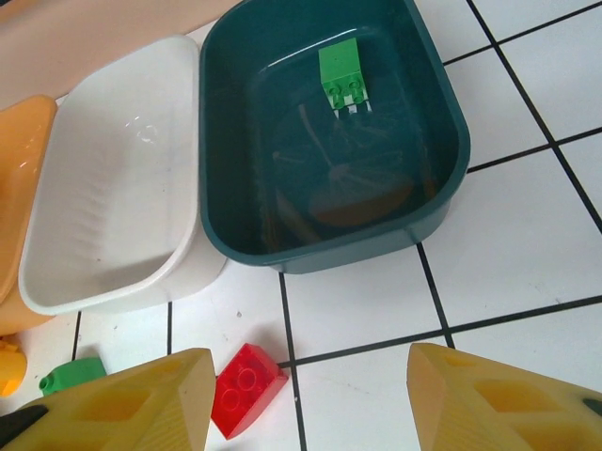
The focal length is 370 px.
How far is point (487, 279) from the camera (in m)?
0.223
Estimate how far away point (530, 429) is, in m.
0.056
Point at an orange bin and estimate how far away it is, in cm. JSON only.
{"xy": [25, 122], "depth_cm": 40.7}
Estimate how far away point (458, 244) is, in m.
0.237
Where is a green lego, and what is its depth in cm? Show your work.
Pixel: (341, 77)
Opposite edges: (335, 44), (347, 105)
Size in the image = sqrt((347 - 335)**2 + (105 - 44)**2) = 62 px
Actual size ~ 4.9 cm
Distance from the camera = focal length * actual size / size in the image = 370 * 4.9 / 62 = 29.2 cm
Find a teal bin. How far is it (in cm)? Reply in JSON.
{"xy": [310, 188], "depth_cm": 29.0}
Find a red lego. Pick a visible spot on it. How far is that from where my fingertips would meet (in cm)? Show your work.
Where the fingertips would meet: at (308, 366), depth ~ 9.3 cm
Red lego: at (251, 380), depth ~ 22.9 cm
Forward = object depth - fingertip depth = 22.9 - 9.3 = 13.6 cm
Right of the fingertips ~ -3.2 cm
Down from the fingertips ~ 5.9 cm
Total distance = sqrt(forward**2 + right**2 + down**2) = sqrt(13.6**2 + (-3.2)**2 + 5.9**2) = 15.2 cm
